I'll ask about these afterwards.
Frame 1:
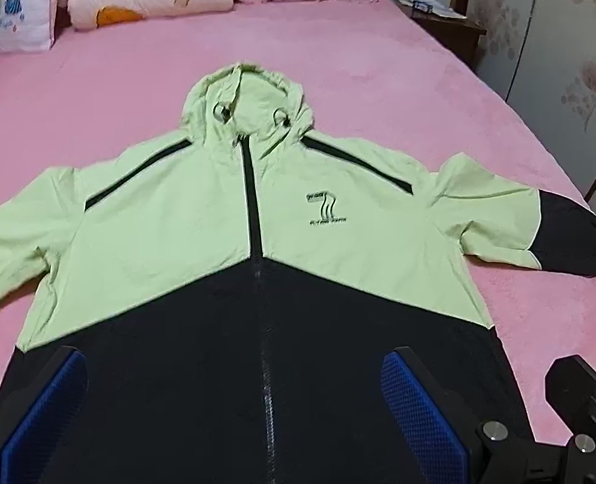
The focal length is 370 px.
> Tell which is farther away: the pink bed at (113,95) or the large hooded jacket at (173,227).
That would be the pink bed.
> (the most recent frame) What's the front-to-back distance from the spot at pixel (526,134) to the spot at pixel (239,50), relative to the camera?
Around 6.0 inches deeper.
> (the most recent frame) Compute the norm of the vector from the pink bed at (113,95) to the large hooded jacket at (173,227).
I'd say 18.8 inches.
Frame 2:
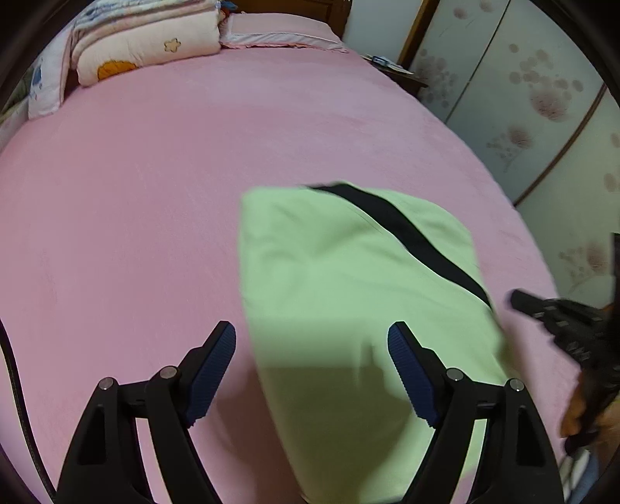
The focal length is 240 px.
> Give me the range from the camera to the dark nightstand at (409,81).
About 39.5 inches from the camera.
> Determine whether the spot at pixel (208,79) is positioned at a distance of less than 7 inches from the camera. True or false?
False
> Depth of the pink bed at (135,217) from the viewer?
Estimated at 8.6 inches.
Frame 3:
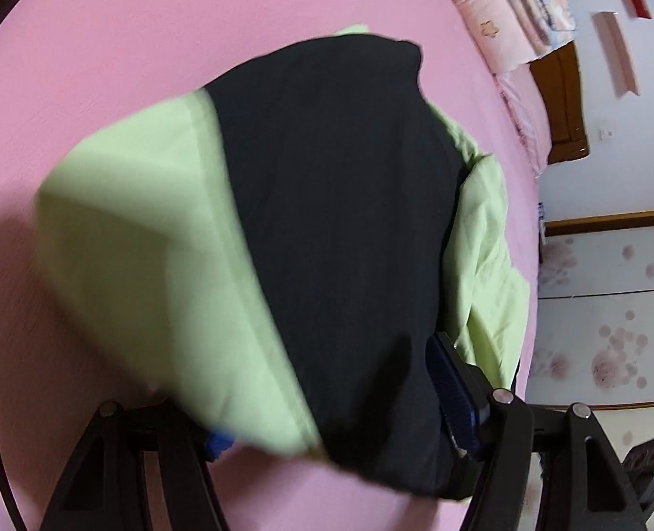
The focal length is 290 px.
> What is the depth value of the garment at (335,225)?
5.4 inches from the camera.
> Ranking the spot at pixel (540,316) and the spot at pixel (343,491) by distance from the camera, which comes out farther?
The spot at pixel (540,316) is farther.
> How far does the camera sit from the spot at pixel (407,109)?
Approximately 7.7 inches.
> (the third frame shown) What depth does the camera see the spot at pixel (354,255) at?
5.6 inches or so.
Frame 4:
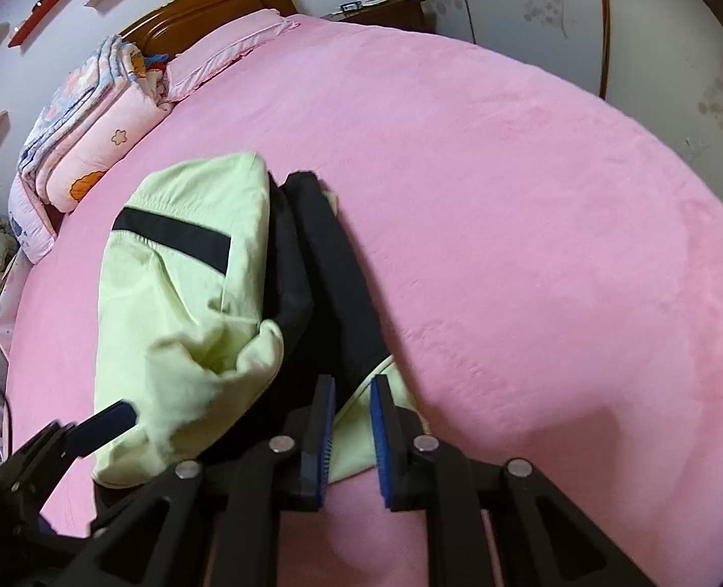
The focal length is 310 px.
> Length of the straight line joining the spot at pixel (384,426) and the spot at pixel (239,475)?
Roughly 1.7 inches in a straight line.
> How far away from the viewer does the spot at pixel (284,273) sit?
The depth is 6.9 inches.
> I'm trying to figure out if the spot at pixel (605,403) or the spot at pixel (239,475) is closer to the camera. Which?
The spot at pixel (239,475).
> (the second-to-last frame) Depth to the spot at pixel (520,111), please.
Close to 37.1 inches.
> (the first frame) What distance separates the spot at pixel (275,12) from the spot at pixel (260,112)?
Straight line: 31.2 inches.
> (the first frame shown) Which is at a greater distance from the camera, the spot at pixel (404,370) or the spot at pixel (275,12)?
Looks like the spot at pixel (275,12).
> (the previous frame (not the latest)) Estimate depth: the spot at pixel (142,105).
Close to 3.3 inches.
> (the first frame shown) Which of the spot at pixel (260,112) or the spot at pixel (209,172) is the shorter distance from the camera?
Should be the spot at pixel (209,172).
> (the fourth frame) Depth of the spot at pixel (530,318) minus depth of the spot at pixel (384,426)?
My estimate is 2.8 inches.
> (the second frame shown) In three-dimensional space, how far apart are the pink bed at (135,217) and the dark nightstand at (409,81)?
About 59.2 inches apart.
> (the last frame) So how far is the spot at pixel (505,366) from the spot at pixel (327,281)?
Around 4.6 inches.
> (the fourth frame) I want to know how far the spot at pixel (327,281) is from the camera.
I'd say 7.6 inches.
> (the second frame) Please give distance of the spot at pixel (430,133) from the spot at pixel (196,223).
Roughly 22.9 inches in a straight line.
